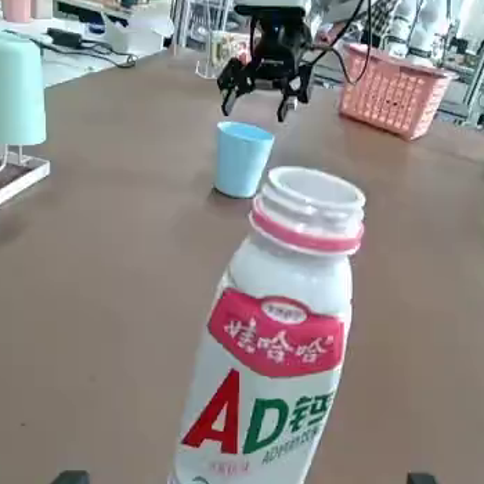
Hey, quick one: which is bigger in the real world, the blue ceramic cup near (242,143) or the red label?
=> blue ceramic cup
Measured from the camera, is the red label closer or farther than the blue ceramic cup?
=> closer
